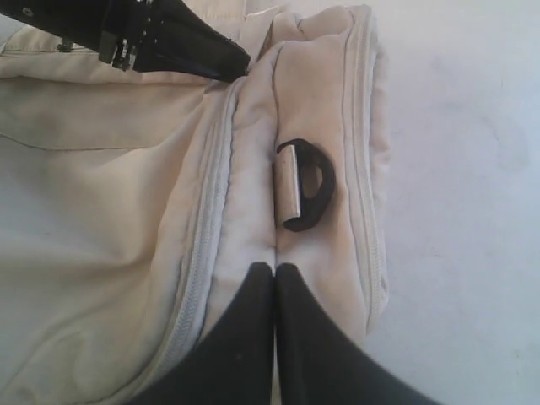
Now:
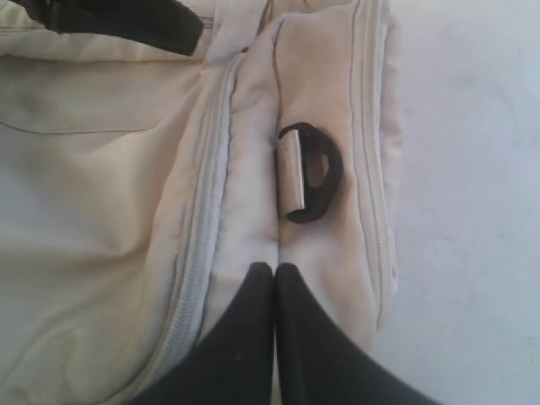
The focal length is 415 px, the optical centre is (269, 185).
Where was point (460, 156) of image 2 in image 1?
[446, 177]
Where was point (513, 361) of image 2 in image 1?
[500, 372]
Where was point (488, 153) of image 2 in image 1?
[473, 174]
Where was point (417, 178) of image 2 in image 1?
[406, 197]
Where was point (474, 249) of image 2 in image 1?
[461, 264]
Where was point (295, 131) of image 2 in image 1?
[292, 146]
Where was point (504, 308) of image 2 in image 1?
[490, 321]
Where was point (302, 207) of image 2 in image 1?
[298, 215]
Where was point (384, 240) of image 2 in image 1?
[373, 246]
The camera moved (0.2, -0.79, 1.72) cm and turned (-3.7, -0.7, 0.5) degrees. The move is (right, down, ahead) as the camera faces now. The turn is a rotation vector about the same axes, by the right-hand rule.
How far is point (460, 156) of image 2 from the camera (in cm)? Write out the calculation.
Match in image 1: (446, 177)
Lens distortion: small
With the camera's turn undone = (446, 177) rotated by (3.7, 0.7, -0.5) degrees = (452, 148)
Disparity in x = 452 - 460 = -8 px, too small to triangulate
Depth ≈ 33.8 cm
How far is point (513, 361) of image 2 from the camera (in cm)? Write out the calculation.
Match in image 1: (500, 372)
Lens distortion: small
With the camera's turn undone = (500, 372) rotated by (3.7, 0.7, -0.5) degrees = (502, 340)
Disparity in y = 340 - 361 = -21 px
Pixels from centre = 340 - 185 = 155 px
Depth = (focal length × move down - pixels from centre × move ahead) / disparity = (415 × (-0.79) - 155 × 1.72) / (-21) = (-327.85 - 266.6) / (-21) = -594.45 / (-21) = 28.3 cm
